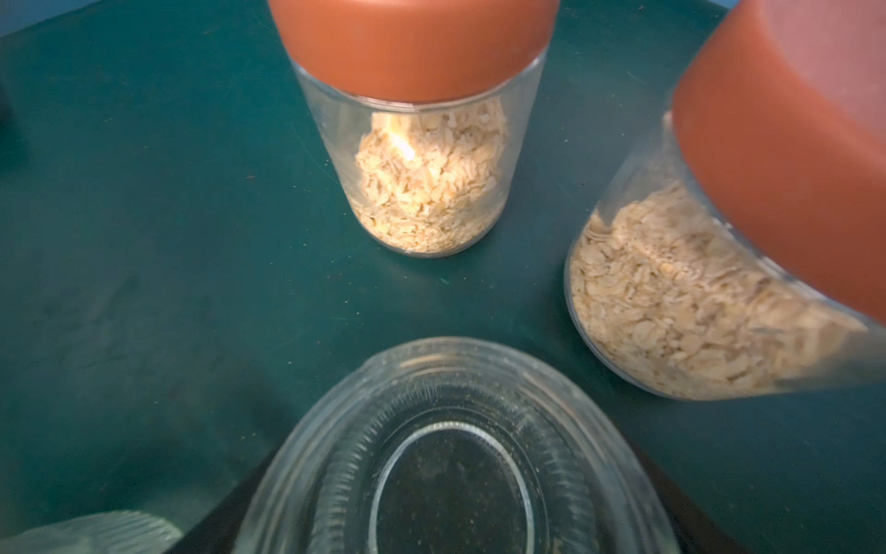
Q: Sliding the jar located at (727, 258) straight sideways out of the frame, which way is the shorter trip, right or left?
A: Right.
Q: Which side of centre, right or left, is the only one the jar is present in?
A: Right.
